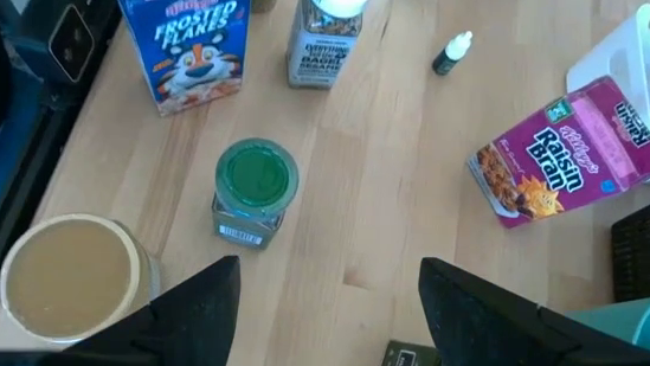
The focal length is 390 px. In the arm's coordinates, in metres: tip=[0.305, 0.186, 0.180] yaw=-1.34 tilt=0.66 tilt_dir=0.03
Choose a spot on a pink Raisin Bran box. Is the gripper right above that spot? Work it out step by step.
Pink Raisin Bran box: pixel (579, 152)
Going straight down, the gripper lands at: (271, 304)
Error right in the picture ~ 0.189 m
Error up in the picture ~ 0.093 m
Picture right, in the arm's axes = (cos(yaw), sin(yaw)) = (cos(-1.34), sin(-1.34)) = (0.229, -0.973)
Picture up, in the arm's axes = (-sin(yaw), cos(yaw)) = (0.973, 0.229)
Move = error right * picture right + error up * picture up = 0.189 * (0.229, -0.973) + 0.093 * (0.973, 0.229) = (0.134, -0.163) m
Target = tip + move = (0.305, 0.186) + (0.134, -0.163) = (0.439, 0.023) m
Length of the move = sqrt(0.134**2 + (-0.163)**2) = 0.211 m
Lined up (within 0.02 m)? 0.211 >= 0.02, so no
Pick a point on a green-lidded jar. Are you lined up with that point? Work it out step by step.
Green-lidded jar: pixel (256, 169)
Going straight down, the gripper lands at: (271, 304)
Error right in the picture ~ -0.020 m
Error up in the picture ~ 0.065 m
Picture right, in the arm's axes = (cos(yaw), sin(yaw)) = (cos(-1.34), sin(-1.34)) = (0.229, -0.973)
Picture up, in the arm's axes = (-sin(yaw), cos(yaw)) = (0.973, 0.229)
Move = error right * picture right + error up * picture up = -0.020 * (0.229, -0.973) + 0.065 * (0.973, 0.229) = (0.059, 0.034) m
Target = tip + move = (0.305, 0.186) + (0.059, 0.034) = (0.364, 0.220) m
Length of the move = sqrt(0.059**2 + 0.034**2) = 0.068 m
Lined up (within 0.02 m)? 0.068 >= 0.02, so no
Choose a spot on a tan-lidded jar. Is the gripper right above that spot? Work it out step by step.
Tan-lidded jar: pixel (79, 271)
Going straight down, the gripper lands at: (271, 304)
Error right in the picture ~ -0.099 m
Error up in the picture ~ 0.009 m
Picture right, in the arm's axes = (cos(yaw), sin(yaw)) = (cos(-1.34), sin(-1.34)) = (0.229, -0.973)
Picture up, in the arm's axes = (-sin(yaw), cos(yaw)) = (0.973, 0.229)
Move = error right * picture right + error up * picture up = -0.099 * (0.229, -0.973) + 0.009 * (0.973, 0.229) = (-0.014, 0.098) m
Target = tip + move = (0.305, 0.186) + (-0.014, 0.098) = (0.291, 0.284) m
Length of the move = sqrt((-0.014)**2 + 0.098**2) = 0.099 m
Lined up (within 0.02 m)? 0.099 >= 0.02, so no
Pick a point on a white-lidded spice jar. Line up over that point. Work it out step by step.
White-lidded spice jar: pixel (327, 26)
Going straight down, the gripper lands at: (271, 304)
Error right in the picture ~ 0.027 m
Error up in the picture ~ 0.184 m
Picture right, in the arm's axes = (cos(yaw), sin(yaw)) = (cos(-1.34), sin(-1.34)) = (0.229, -0.973)
Picture up, in the arm's axes = (-sin(yaw), cos(yaw)) = (0.973, 0.229)
Move = error right * picture right + error up * picture up = 0.027 * (0.229, -0.973) + 0.184 * (0.973, 0.229) = (0.185, 0.016) m
Target = tip + move = (0.305, 0.186) + (0.185, 0.016) = (0.490, 0.202) m
Length of the move = sqrt(0.185**2 + 0.016**2) = 0.186 m
Lined up to begin with (within 0.02 m)? 0.186 >= 0.02, so no
